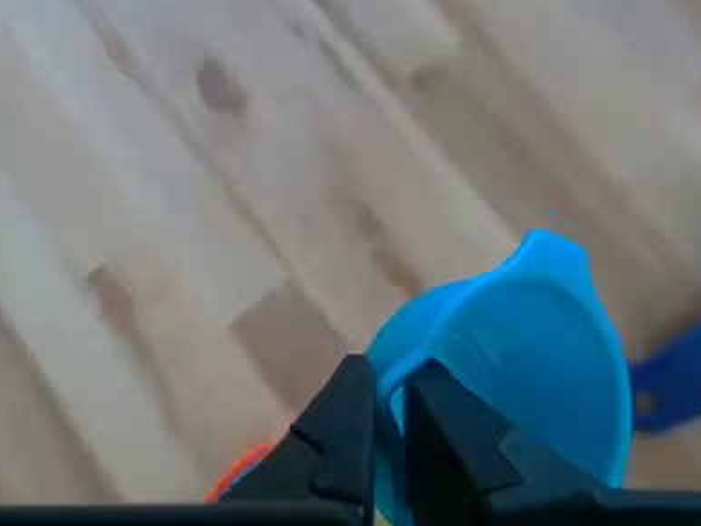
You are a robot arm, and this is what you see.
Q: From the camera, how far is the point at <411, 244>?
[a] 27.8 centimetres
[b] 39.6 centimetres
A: [a]
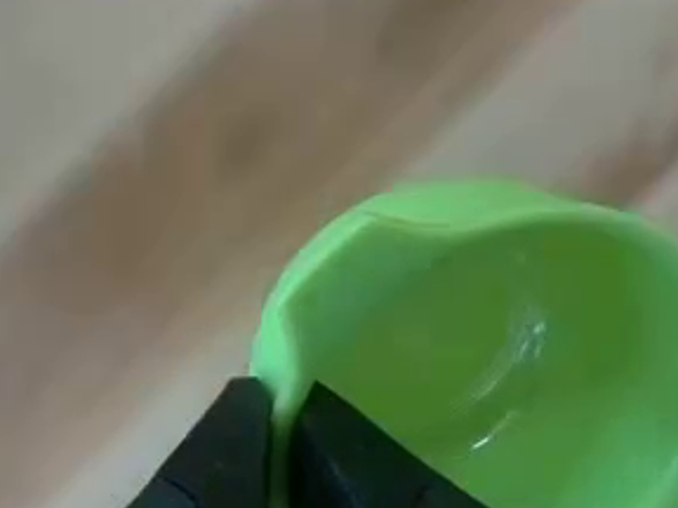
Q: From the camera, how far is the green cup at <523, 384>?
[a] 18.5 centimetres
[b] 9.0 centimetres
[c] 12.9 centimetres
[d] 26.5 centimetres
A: [c]
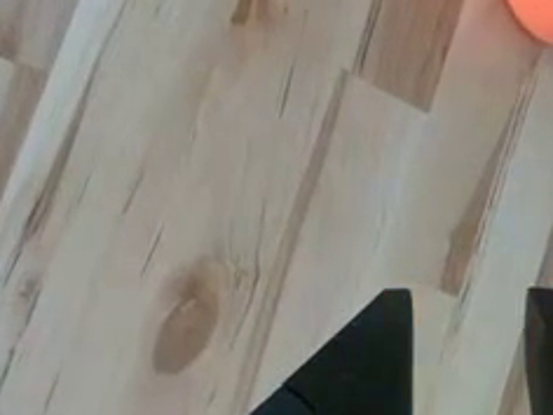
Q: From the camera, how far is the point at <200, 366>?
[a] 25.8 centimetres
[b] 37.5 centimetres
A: [a]
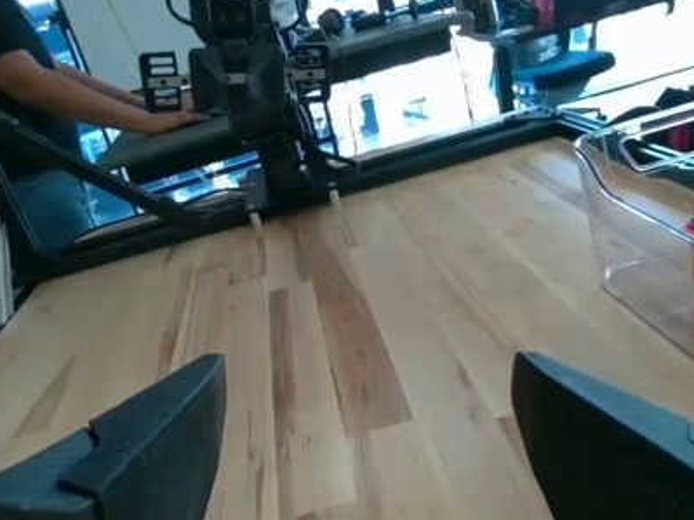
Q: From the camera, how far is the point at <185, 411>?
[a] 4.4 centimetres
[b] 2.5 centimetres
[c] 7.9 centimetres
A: [c]
